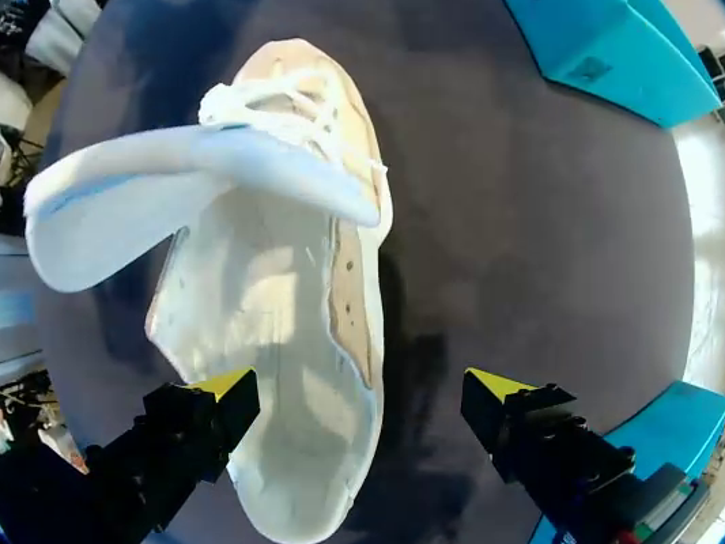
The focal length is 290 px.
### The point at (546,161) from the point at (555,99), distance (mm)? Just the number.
81

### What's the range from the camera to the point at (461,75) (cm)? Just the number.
19.6

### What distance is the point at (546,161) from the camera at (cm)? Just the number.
20.0

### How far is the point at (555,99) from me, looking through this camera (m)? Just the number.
0.199

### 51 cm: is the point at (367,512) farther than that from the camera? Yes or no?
No

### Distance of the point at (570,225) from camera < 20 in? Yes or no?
Yes

